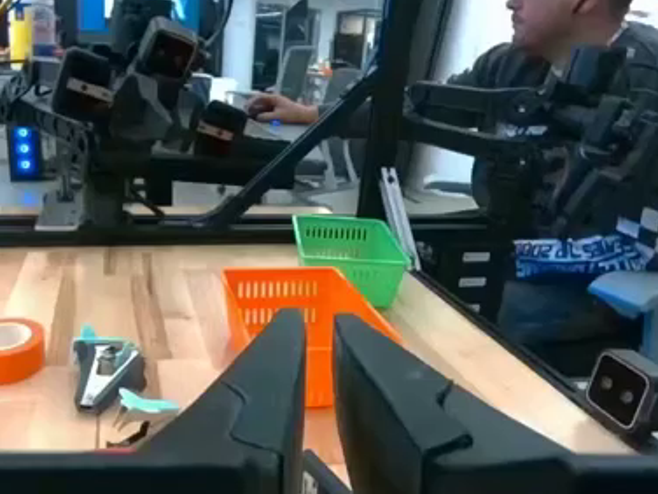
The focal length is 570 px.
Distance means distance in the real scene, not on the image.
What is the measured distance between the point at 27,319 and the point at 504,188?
0.674 metres

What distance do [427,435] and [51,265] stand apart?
607 millimetres

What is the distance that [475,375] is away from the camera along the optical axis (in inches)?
19.70

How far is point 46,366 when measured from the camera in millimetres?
415

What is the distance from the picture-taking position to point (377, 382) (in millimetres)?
78

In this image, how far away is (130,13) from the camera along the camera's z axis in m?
0.544

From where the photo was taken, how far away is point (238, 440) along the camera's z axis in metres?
0.060

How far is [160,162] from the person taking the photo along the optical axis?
3.016 feet

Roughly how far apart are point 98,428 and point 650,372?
378 millimetres

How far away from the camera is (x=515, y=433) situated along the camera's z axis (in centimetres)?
6.5

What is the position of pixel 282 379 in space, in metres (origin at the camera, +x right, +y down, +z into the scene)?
(-0.007, 0.018, 0.077)

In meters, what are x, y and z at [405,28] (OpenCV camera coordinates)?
(0.093, -0.275, 0.722)

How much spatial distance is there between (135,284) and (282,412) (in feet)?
1.787

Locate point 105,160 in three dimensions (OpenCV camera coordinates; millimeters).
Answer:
(-265, -103, 644)

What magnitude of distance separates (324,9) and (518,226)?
9.588 feet

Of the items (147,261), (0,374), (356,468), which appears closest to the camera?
(356,468)

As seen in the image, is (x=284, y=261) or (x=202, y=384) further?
(x=284, y=261)

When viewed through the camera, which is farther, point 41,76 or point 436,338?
point 41,76

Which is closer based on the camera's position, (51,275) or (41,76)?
(51,275)

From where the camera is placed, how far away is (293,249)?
2.423 ft

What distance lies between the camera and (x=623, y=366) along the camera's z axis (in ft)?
1.420

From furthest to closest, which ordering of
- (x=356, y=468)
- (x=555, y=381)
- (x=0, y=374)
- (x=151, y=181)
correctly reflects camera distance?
(x=151, y=181)
(x=555, y=381)
(x=0, y=374)
(x=356, y=468)

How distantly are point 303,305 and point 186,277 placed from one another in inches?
6.01
